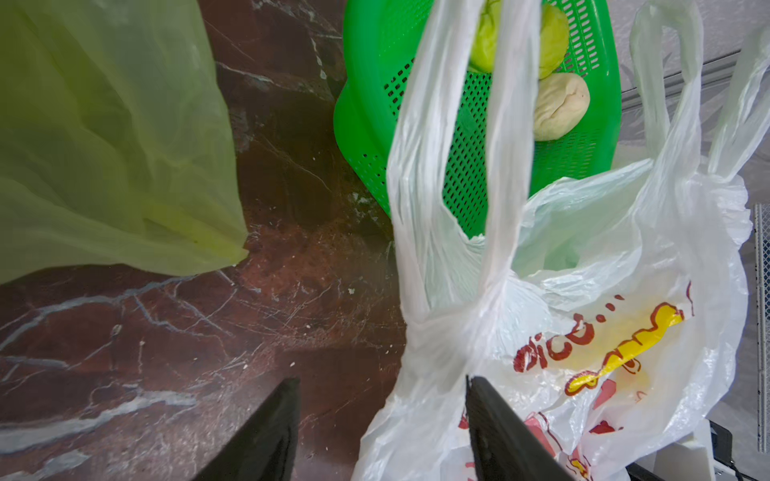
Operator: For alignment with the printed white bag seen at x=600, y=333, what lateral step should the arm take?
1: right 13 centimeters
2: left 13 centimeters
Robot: 1
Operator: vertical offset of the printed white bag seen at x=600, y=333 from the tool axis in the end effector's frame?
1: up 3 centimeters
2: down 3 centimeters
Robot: 2
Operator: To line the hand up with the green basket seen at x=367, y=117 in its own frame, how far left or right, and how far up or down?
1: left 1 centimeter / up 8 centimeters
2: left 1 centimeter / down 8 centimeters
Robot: 1
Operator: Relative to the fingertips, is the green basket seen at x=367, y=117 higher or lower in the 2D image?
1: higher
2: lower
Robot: 1
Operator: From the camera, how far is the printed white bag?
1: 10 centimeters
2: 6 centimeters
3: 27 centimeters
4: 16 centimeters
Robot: 4
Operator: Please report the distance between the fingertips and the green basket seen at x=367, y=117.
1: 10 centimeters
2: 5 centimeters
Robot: 1
